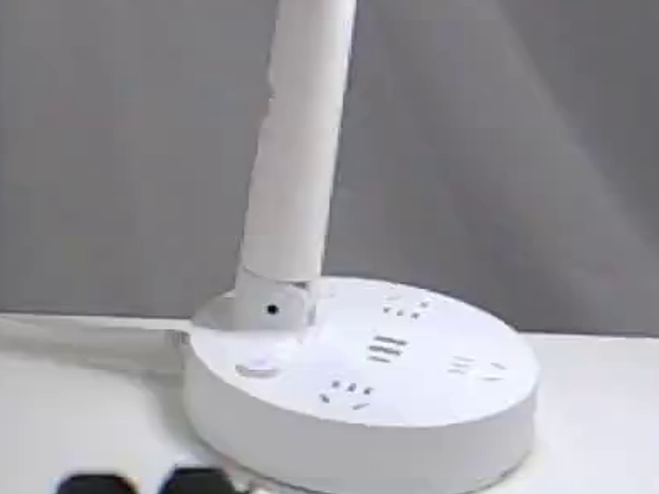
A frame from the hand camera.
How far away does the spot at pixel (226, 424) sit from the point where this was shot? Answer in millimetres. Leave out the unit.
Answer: 595
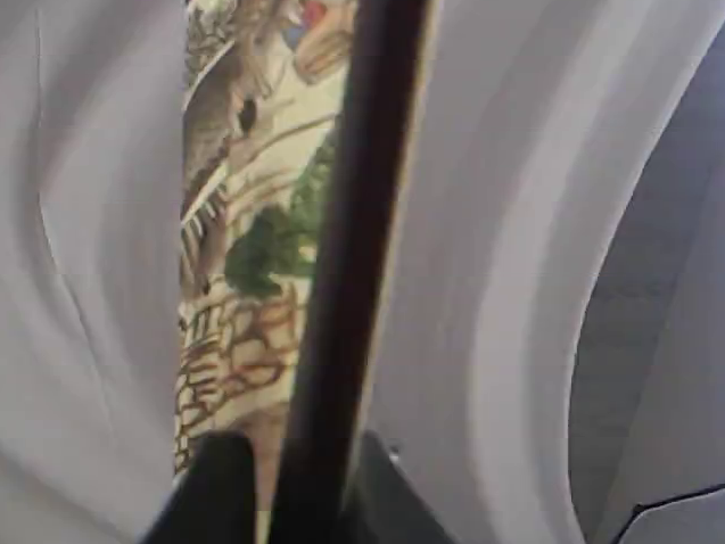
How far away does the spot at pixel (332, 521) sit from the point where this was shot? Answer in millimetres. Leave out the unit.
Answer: 97
